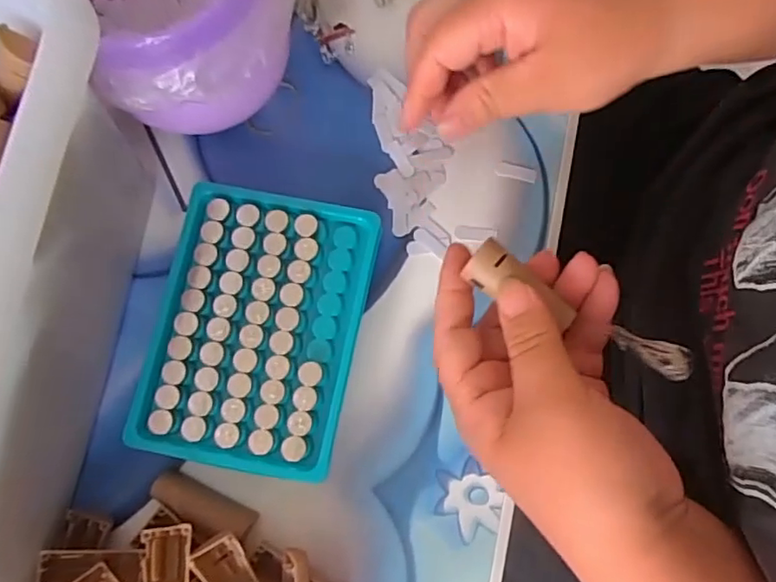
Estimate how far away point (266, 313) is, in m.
0.268
